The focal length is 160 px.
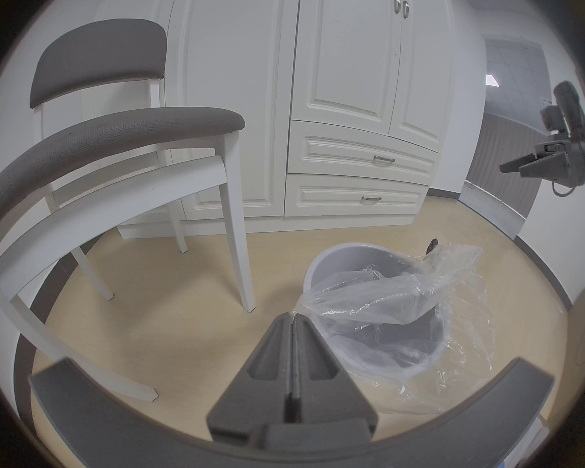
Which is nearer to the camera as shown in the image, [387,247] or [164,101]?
[164,101]

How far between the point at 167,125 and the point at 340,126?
55.2 cm

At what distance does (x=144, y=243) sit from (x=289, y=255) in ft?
2.12

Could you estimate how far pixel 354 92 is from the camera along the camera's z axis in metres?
0.43

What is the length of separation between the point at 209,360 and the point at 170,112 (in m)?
0.45

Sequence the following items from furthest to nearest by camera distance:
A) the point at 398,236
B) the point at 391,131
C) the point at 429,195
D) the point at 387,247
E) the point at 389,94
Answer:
the point at 429,195 > the point at 398,236 > the point at 387,247 > the point at 391,131 > the point at 389,94

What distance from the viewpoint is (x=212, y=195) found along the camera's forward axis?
563 millimetres

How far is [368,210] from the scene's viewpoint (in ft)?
2.44

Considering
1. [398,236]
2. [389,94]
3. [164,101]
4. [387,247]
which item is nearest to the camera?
[164,101]

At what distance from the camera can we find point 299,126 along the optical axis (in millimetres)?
477

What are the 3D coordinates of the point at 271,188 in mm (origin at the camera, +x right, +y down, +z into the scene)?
(-79, -168, 595)

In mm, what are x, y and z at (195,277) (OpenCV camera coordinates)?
(-315, 143, 479)

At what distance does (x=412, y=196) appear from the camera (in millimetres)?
744

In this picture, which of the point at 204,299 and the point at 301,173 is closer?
the point at 204,299

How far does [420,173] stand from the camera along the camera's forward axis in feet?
2.16

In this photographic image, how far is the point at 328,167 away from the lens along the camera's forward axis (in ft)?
1.91

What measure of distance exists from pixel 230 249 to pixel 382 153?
66.1cm

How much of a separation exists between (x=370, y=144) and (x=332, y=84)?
0.26 metres

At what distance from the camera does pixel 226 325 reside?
1.216 ft

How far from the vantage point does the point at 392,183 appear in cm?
67.4

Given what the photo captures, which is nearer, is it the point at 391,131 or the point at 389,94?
the point at 389,94

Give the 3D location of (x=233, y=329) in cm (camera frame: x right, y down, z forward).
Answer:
(-14.7, 23.9, 36.5)

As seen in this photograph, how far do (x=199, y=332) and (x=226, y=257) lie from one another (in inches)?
11.02
